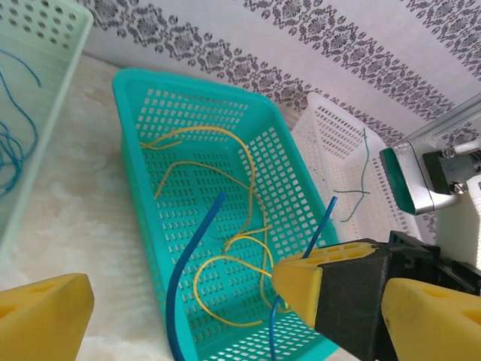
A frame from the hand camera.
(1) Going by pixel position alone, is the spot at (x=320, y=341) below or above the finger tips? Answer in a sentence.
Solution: In the camera image, the spot at (x=320, y=341) is below the finger tips.
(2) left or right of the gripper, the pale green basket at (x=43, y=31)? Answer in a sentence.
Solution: The pale green basket at (x=43, y=31) is positioned to the gripper's left.
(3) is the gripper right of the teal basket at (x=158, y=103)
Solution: Yep
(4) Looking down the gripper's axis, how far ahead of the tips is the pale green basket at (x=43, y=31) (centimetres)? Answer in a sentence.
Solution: Only counting the approach direction, the pale green basket at (x=43, y=31) is forward of the fingertip plane by 35.2 centimetres.
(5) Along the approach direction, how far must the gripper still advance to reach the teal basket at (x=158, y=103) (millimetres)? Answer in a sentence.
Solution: Moving straight along its axis, the tool tip reaches the level of the teal basket at (x=158, y=103) after 313 millimetres.
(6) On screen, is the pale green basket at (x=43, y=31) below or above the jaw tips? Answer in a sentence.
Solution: The pale green basket at (x=43, y=31) appears above the jaw tips in the photo.
